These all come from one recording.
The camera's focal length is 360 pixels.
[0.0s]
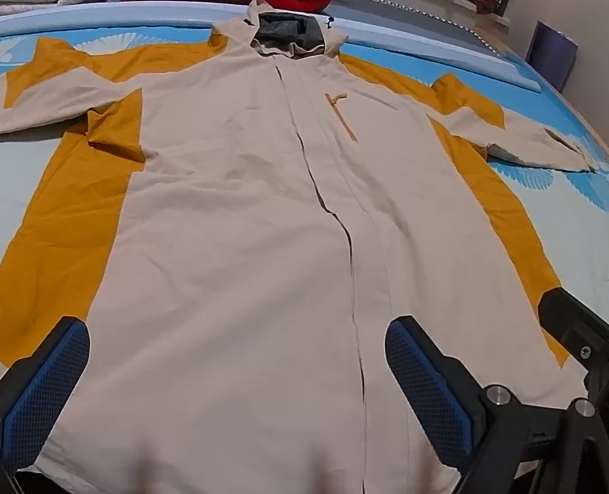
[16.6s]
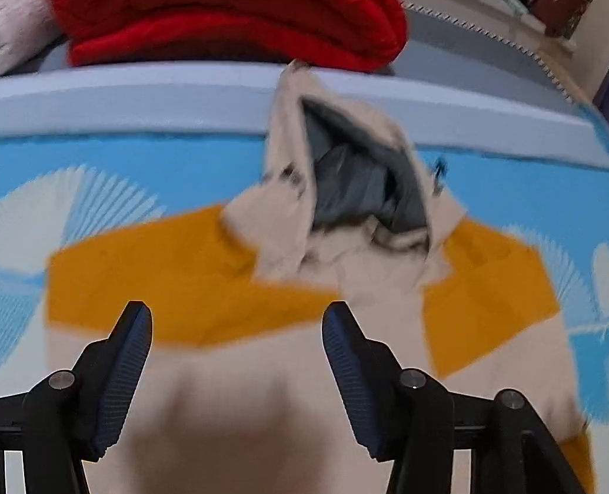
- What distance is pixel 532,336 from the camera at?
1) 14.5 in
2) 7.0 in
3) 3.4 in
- 1)
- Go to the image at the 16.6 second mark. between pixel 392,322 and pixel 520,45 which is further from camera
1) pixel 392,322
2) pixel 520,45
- 2)
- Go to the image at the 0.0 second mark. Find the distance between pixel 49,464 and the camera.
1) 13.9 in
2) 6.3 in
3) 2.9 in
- 2)
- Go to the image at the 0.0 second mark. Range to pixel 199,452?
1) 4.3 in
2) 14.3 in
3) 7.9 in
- 3)
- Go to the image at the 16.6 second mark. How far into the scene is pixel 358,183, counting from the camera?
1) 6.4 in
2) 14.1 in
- 2)
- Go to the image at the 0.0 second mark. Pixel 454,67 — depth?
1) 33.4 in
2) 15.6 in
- 1)
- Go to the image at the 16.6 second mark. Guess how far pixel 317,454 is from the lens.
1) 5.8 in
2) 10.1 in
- 2)
